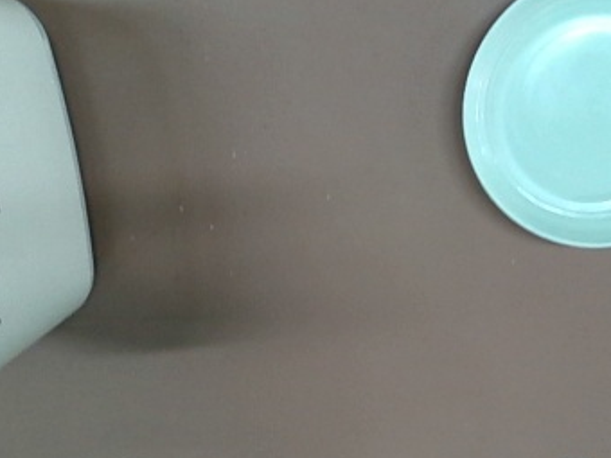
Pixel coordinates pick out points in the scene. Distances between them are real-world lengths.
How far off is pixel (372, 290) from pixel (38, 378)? 29.2 centimeters
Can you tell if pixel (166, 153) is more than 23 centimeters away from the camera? Yes
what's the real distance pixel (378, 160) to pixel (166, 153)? 16.2 centimeters
